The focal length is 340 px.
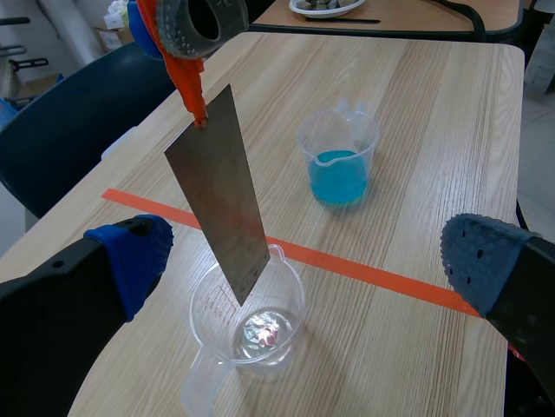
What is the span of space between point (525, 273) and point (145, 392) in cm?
34.8

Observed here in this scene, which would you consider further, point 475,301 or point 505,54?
point 505,54

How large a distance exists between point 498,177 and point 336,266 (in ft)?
0.777

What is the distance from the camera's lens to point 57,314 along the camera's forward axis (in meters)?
0.073

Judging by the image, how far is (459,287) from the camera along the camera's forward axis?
0.094 metres

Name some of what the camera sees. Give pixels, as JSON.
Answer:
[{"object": "strip", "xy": [222, 204]}, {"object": "blue beaker", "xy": [337, 158]}]

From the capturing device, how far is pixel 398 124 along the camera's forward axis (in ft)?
1.675

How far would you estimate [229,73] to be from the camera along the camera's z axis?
68.9cm

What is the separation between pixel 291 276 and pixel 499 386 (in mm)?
196

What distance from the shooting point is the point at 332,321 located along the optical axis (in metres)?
0.338

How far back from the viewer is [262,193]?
0.466 m

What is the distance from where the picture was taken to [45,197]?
56.1cm

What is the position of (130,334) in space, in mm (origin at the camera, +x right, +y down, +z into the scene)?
(-160, 128, 363)

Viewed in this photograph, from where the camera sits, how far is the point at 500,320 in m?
0.081

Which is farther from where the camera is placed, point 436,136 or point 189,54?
point 436,136

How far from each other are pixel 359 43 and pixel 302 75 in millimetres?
150

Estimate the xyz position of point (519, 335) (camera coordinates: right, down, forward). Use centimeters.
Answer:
(5.5, 2.8, 7.7)

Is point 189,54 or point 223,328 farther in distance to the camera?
point 223,328
